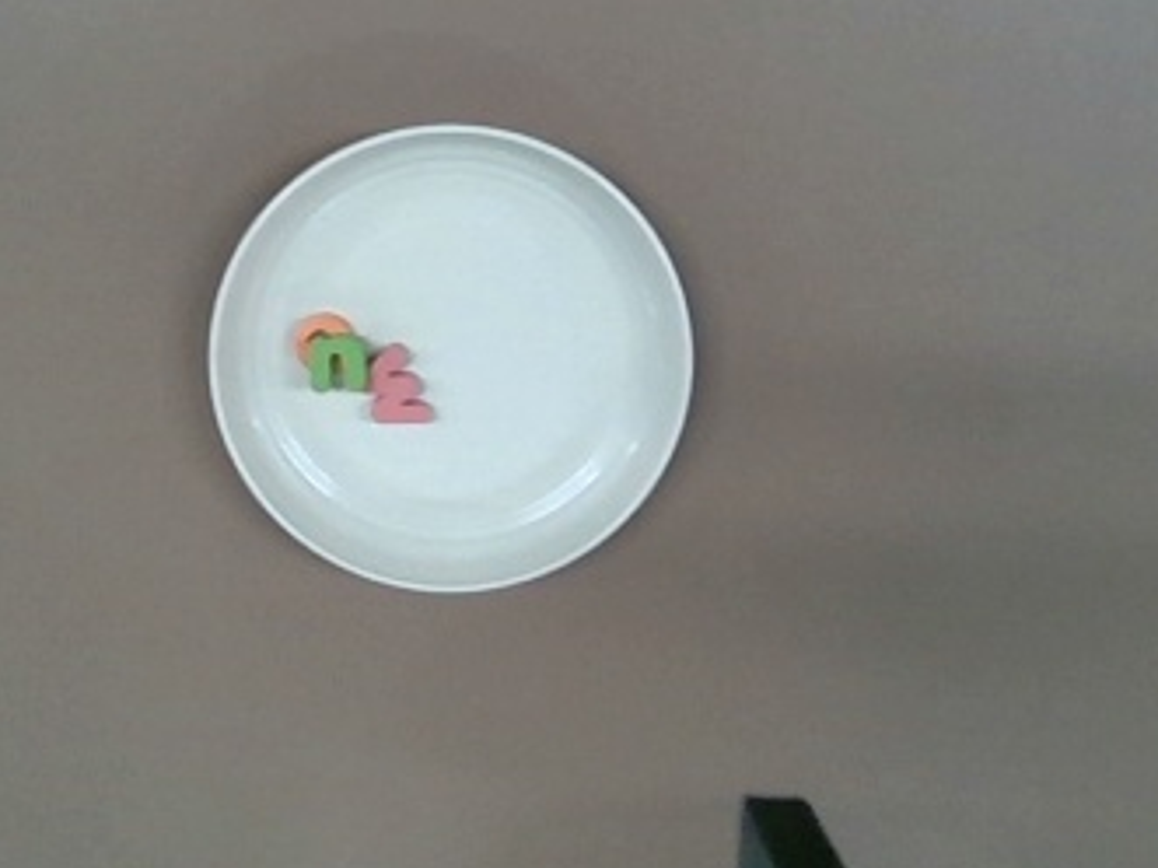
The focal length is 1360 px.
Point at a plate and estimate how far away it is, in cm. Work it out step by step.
Position in the image: (470, 243)
Opposite edges: (211, 358), (690, 358)
Size in pixels = 690 − 211 = 479 px
Real size ≈ 19.8 cm
Distance = focal length × real size / size in pixels = 1360 × 19.8 / 479 = 56.2 cm
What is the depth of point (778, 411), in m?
0.586
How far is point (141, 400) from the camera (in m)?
0.588
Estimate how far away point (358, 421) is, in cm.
58.3
